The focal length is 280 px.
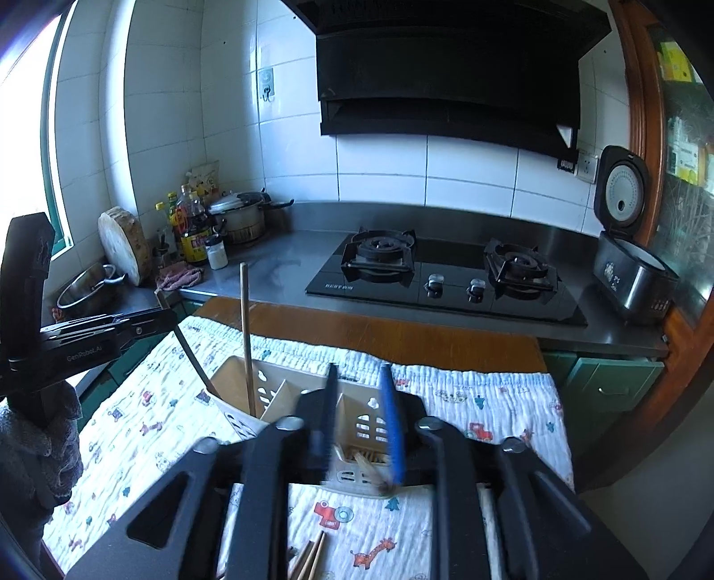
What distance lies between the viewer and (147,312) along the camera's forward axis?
169 mm

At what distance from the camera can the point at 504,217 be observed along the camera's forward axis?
2.793 ft

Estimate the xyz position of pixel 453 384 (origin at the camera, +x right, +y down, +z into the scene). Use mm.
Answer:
(155, 127, 403)

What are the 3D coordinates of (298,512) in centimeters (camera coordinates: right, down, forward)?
(-6.6, 24.1, 24.5)

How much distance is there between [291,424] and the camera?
0.080m

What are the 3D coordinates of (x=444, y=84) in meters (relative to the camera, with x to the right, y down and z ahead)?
(0.271, -0.668, 0.607)

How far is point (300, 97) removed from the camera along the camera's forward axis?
2.640 ft

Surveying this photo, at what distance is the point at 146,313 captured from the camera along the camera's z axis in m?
0.167

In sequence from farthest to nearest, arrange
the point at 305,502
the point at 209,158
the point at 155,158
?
the point at 209,158
the point at 155,158
the point at 305,502

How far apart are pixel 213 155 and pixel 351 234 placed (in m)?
0.766

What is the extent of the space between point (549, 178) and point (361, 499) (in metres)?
1.076

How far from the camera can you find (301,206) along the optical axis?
1040mm

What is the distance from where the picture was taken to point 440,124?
71.5 centimetres

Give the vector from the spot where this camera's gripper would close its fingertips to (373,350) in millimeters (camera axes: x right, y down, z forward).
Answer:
(30, 47, 358)

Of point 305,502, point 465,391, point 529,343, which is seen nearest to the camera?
point 305,502

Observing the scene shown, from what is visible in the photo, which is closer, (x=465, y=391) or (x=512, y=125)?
(x=465, y=391)

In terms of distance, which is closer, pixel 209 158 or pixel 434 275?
pixel 434 275

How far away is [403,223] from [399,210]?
2.05 inches

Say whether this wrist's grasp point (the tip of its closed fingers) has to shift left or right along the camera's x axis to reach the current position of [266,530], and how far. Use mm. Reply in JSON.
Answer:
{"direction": "left", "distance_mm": 20}

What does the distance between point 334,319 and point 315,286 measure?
163 millimetres

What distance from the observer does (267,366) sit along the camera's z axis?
26.8cm

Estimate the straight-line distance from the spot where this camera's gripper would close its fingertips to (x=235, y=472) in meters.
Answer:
0.075

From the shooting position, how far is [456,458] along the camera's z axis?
0.064m

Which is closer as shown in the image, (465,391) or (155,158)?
(465,391)

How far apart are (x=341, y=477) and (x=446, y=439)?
21.9 cm

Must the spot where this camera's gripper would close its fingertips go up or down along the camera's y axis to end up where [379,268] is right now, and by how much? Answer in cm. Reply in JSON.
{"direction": "up", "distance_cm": 13.5}

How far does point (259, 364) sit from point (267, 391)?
42 mm
